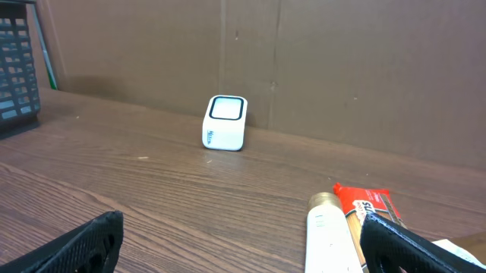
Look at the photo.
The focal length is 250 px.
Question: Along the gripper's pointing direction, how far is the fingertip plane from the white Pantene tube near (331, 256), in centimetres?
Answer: 10.8

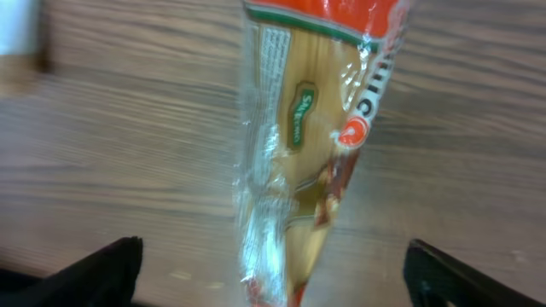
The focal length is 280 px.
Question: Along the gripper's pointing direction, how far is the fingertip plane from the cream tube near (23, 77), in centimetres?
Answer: 13.3

